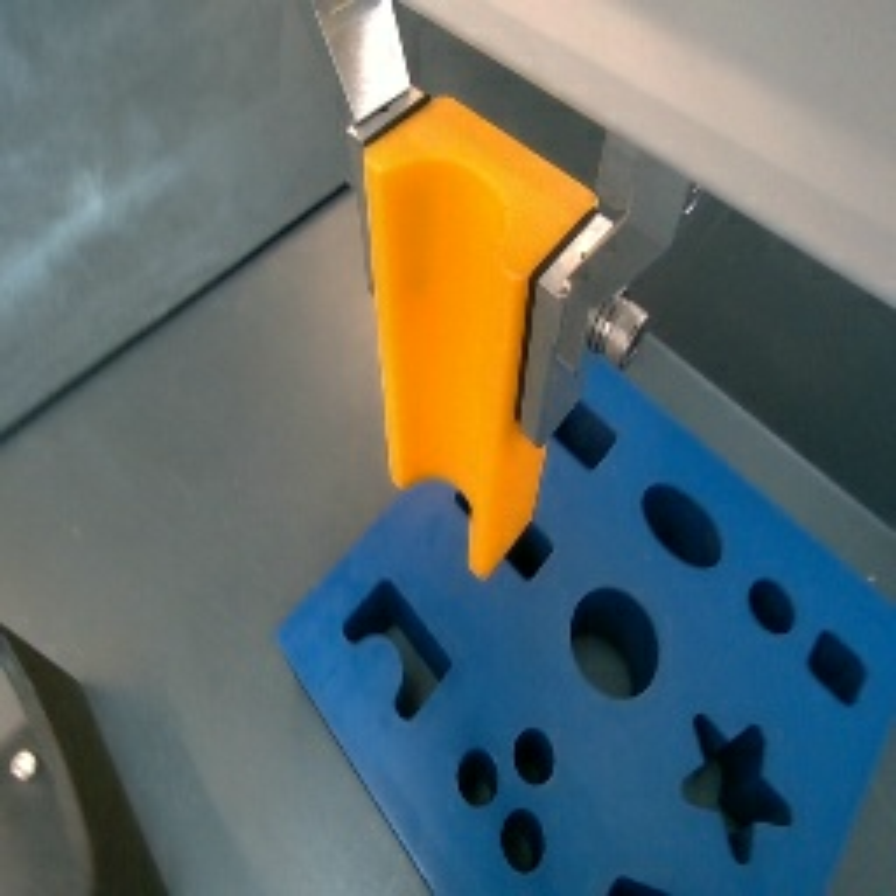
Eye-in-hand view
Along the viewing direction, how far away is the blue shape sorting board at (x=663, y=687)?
Maybe 10.1 inches.

